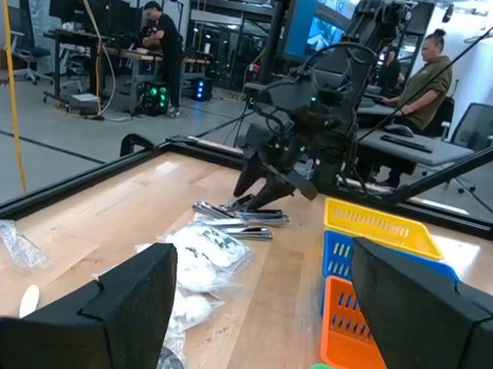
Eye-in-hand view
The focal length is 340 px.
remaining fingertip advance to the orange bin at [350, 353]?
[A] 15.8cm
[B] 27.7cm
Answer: [A]
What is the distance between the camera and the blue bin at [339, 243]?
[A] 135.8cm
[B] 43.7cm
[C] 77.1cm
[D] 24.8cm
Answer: [B]
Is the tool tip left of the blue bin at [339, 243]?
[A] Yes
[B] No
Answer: [A]
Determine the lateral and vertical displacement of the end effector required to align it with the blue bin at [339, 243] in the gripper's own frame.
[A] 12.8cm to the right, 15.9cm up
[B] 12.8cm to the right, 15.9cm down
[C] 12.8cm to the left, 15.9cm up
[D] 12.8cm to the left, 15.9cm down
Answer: [B]
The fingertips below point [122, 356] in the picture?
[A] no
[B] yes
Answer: [A]
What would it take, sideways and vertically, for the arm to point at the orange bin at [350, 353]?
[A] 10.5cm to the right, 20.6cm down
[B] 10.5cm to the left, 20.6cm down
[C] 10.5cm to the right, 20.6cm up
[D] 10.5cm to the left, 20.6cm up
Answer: [A]
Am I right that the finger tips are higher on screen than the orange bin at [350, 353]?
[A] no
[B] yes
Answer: [B]
